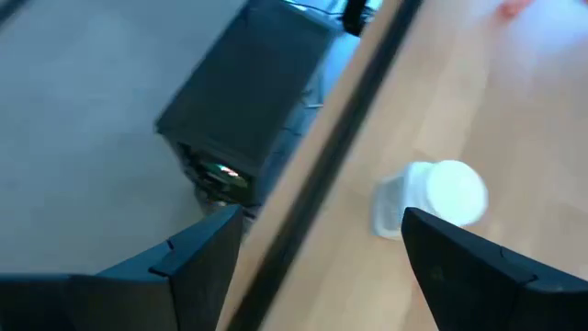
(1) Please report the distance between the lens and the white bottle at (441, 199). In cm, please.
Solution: 17.0 centimeters
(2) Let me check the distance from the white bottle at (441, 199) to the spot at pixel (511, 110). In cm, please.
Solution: 20.8 centimeters
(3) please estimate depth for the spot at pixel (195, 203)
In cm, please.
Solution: 100.8 centimeters
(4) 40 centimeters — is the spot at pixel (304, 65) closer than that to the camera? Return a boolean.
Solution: False
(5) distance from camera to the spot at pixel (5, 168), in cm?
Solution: 94.5 centimeters
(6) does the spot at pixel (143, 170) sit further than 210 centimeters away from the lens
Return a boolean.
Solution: False
